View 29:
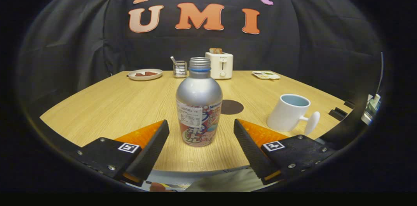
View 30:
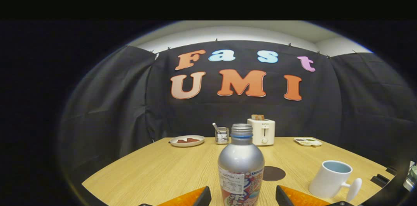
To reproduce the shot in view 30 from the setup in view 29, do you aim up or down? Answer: up
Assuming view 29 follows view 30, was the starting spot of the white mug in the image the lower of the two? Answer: yes
